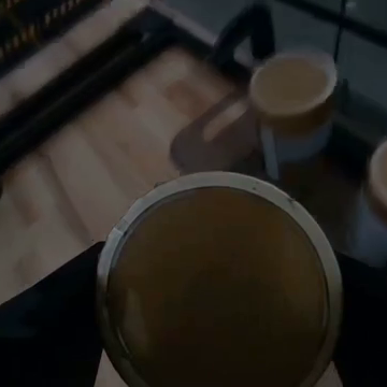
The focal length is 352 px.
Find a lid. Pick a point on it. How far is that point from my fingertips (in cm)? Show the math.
Where the fingertips would meet: at (216, 256), depth ≈ 10.9 cm
Lid: at (217, 281), depth ≈ 8.1 cm
Ahead = object depth - fingertip depth = 8.1 - 10.9 = -2.8 cm
Right of the fingertips ≈ -0.2 cm
Down from the fingertips ≈ 0.1 cm
Straight-line distance = sqrt(ahead^2 + right^2 + down^2) = sqrt((-2.8)^2 + (-0.2)^2 + 0.1^2) = 2.8 cm
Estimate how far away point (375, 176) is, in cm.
20.0
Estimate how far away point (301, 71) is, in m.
0.248
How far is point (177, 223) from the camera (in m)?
0.084
